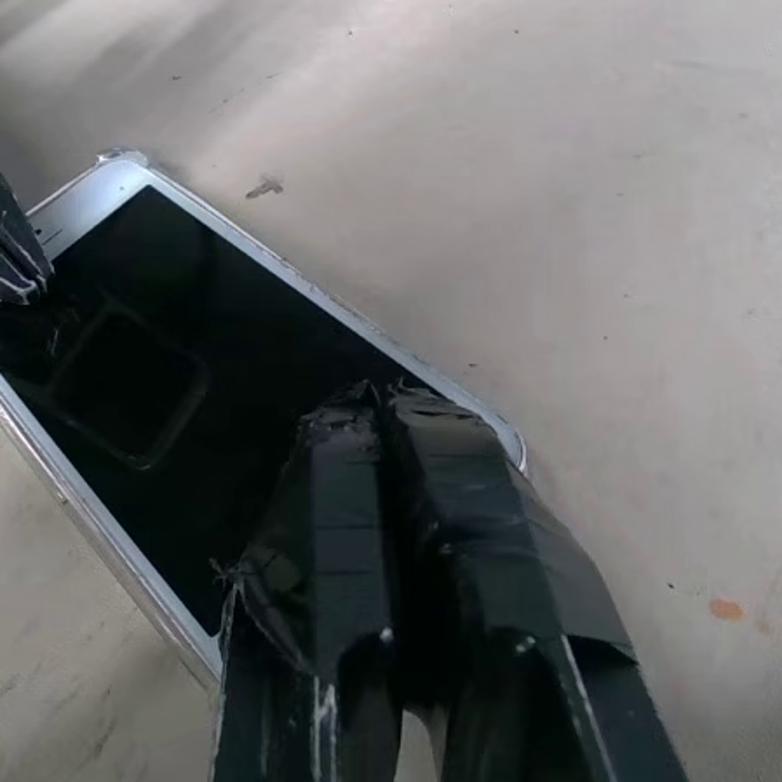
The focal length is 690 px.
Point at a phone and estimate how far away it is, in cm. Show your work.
Position in the image: (155, 382)
Opposite edges: (64, 502), (330, 299)
Span in pixels = √((330 - 64)² + (502 - 299)²) = 335 px
Physical span ≈ 6.0 cm
Distance from the camera = focal length · physical span / span in pixels = 690 · 6.0 / 335 = 12.4 cm
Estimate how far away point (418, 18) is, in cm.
17.3
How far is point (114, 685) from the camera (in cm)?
10.6
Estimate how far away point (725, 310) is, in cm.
12.2
